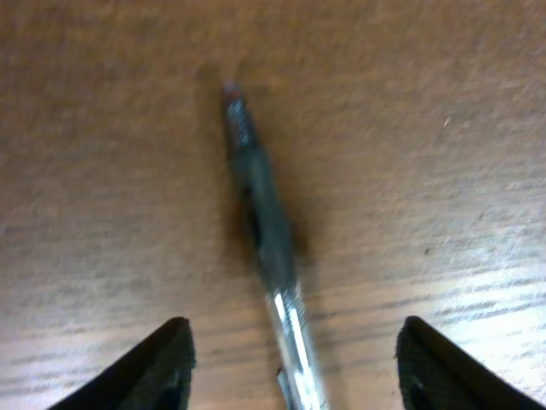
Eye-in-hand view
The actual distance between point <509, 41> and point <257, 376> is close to 12.8 cm.
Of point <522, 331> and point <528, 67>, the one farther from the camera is point <522, 331>.
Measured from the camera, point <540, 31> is 9.7 cm away.
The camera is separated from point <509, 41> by 9.8 cm.
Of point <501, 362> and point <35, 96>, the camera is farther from point <501, 362>.
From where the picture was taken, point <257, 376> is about 12.3 cm away.
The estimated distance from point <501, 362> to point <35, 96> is 16.8 cm.
